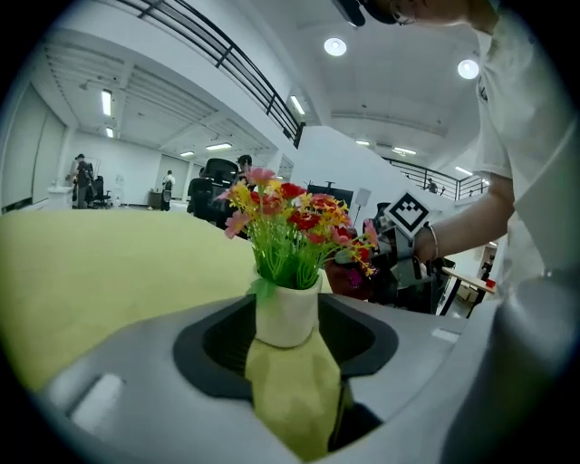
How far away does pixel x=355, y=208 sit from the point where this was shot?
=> 3.22 metres
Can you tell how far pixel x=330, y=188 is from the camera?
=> 3.38 metres
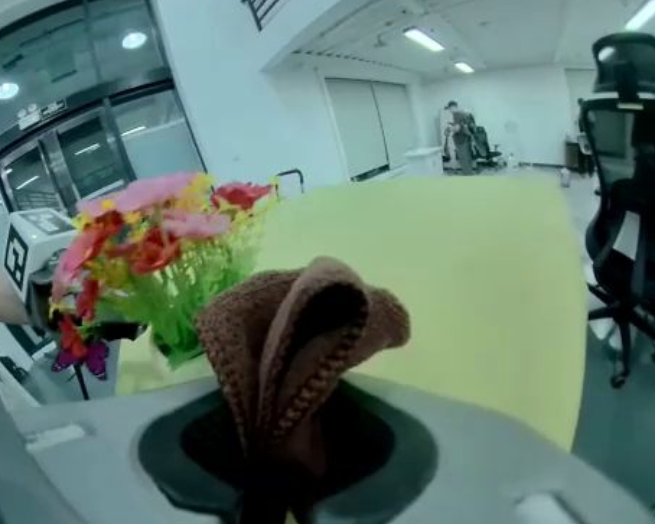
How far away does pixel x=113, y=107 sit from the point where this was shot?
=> 1.60 metres
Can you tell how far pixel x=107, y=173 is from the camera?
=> 1.78 metres
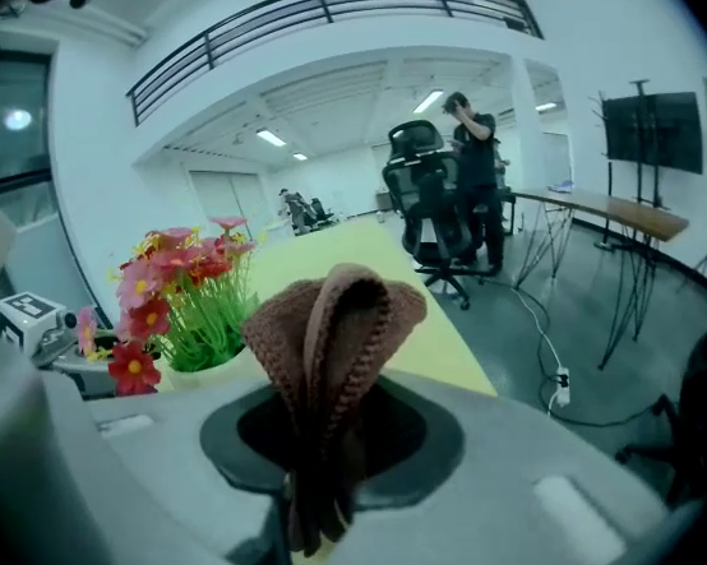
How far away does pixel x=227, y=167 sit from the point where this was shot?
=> 3.85 metres
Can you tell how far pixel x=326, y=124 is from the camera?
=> 3.68 metres
